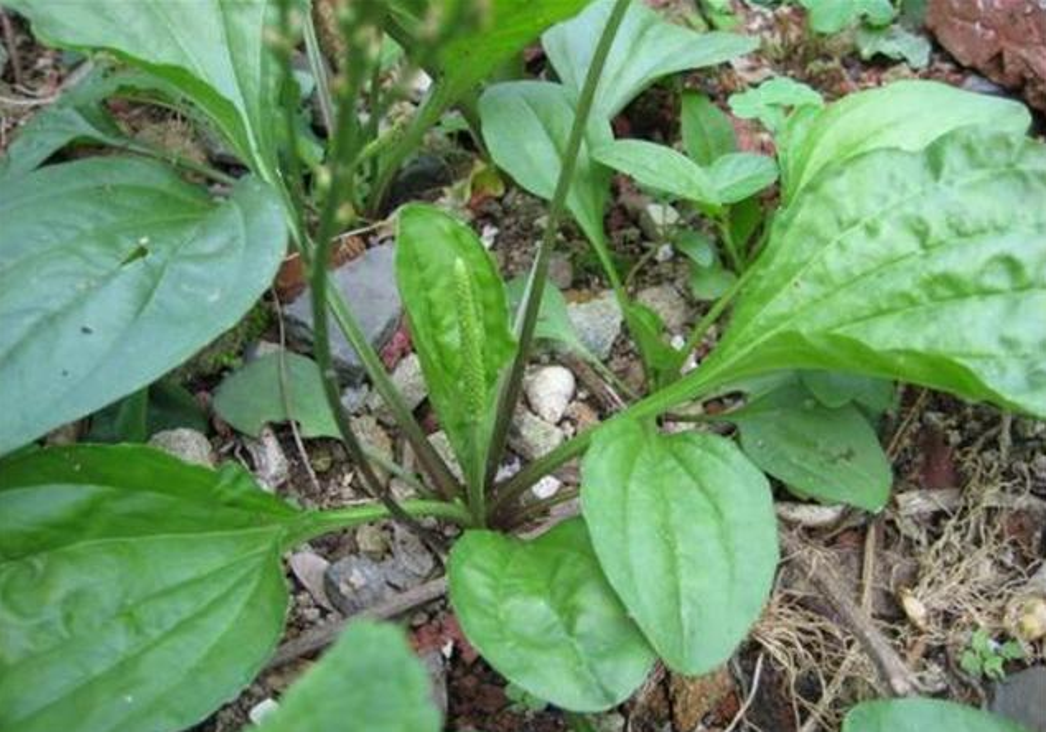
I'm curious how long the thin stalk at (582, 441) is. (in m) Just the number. 0.069
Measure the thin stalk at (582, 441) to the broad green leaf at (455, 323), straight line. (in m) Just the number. 0.043
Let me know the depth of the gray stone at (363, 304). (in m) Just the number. 0.600
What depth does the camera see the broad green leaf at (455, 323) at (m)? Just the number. 0.539
